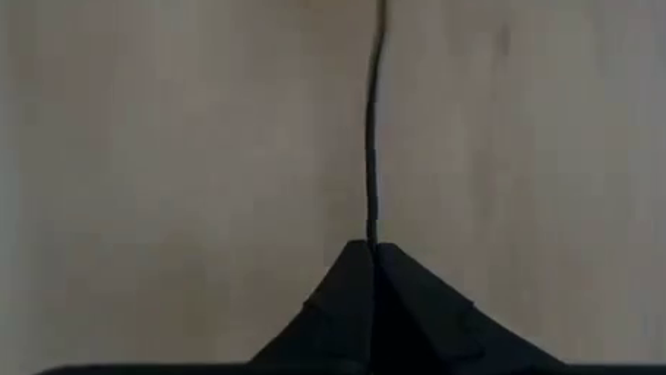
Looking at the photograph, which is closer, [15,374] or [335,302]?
[335,302]

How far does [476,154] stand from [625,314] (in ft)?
0.197

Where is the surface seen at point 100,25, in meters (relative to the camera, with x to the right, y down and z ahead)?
(-0.064, -0.044, 0.129)

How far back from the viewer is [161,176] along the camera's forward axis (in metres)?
0.127

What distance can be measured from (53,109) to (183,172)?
1.54 inches

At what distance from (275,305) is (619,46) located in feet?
0.397

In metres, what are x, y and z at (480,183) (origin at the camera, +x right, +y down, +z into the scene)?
(0.041, -0.001, 0.131)

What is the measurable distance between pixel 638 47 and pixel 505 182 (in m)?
0.056

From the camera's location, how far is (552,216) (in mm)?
132

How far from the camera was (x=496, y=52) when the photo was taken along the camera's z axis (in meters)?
0.134

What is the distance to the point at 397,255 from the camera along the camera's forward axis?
0.098 metres

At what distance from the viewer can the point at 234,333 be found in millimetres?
126

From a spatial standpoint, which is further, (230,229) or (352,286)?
(230,229)

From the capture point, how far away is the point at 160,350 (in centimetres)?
12.5

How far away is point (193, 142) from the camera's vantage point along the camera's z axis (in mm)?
128

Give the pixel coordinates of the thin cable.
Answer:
[371,232]

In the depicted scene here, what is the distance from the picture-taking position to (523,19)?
135mm
